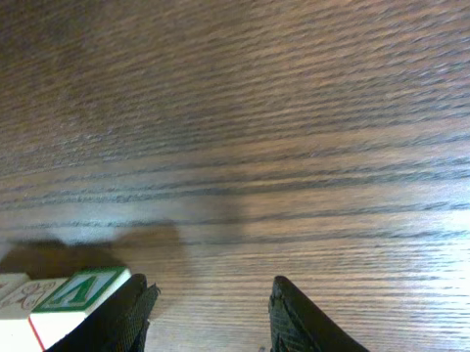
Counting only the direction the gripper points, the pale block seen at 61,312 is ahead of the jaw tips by thirteen millimetres.
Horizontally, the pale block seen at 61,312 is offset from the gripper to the left.
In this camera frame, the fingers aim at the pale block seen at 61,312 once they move down.
